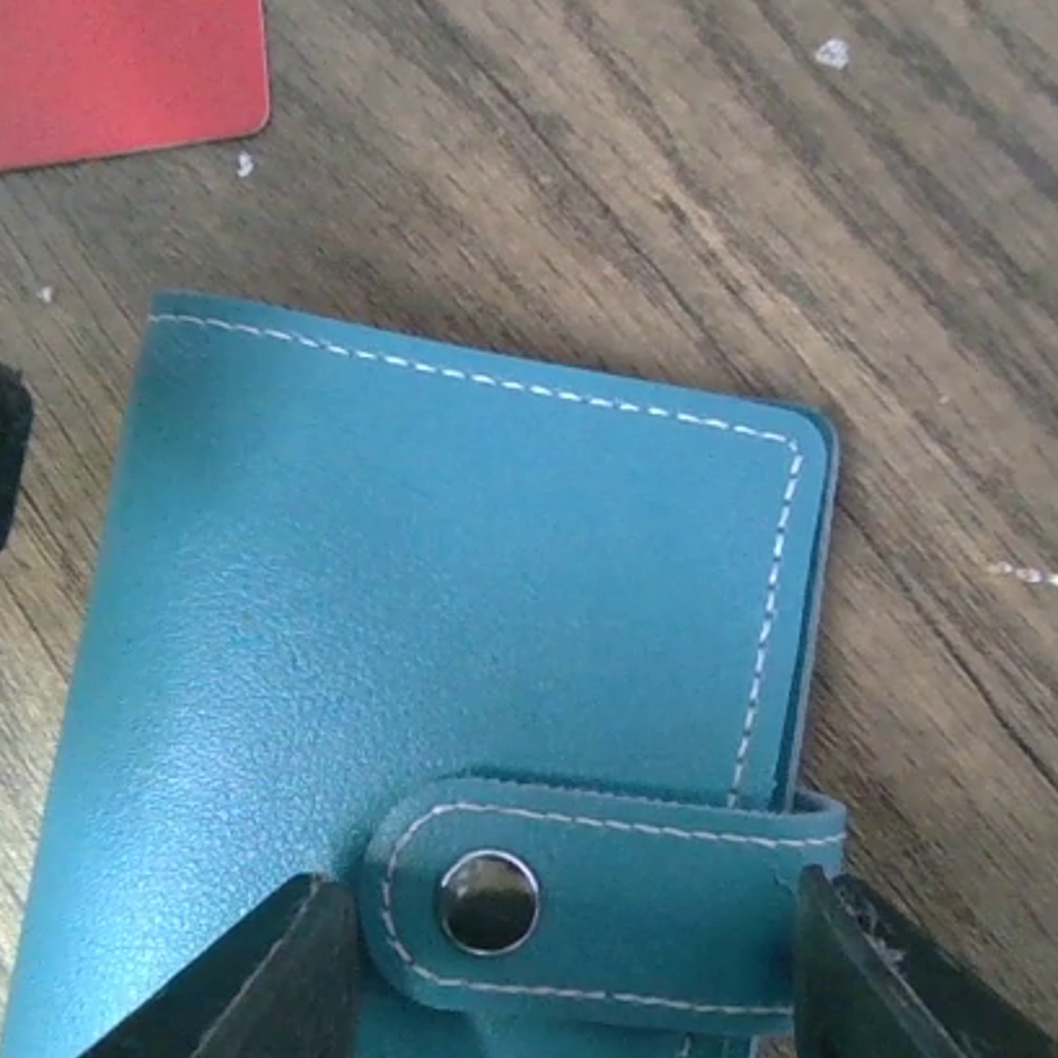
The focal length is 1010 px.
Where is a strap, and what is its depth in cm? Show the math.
Pixel: (668, 901)
Edges: (594, 1019), (605, 792)
Size in the image = √((605 − 594)² + (1019 − 792)²) = 227 px
Actual size ≈ 2.1 cm
Distance from the camera = focal length × actual size ÷ size in the image = 1010 × 2.1 ÷ 227 = 9.3 cm
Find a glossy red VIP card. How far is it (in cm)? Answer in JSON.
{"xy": [1, 60], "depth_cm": 12.8}
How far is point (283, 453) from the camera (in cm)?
9.9
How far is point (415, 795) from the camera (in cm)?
9.4
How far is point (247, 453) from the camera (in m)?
0.099
